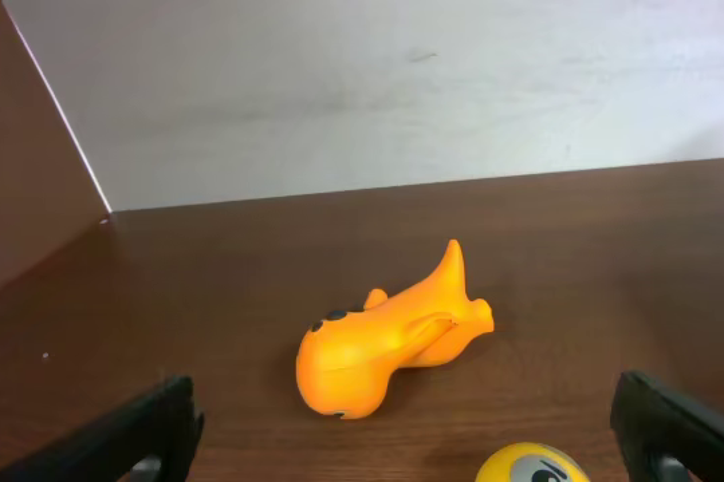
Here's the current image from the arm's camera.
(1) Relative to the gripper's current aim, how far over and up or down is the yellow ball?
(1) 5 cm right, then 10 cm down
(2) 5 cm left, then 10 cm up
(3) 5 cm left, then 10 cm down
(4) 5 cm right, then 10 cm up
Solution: (1)
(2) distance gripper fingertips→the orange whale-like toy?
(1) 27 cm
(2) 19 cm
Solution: (2)
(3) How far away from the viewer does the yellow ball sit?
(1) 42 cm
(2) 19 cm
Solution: (2)
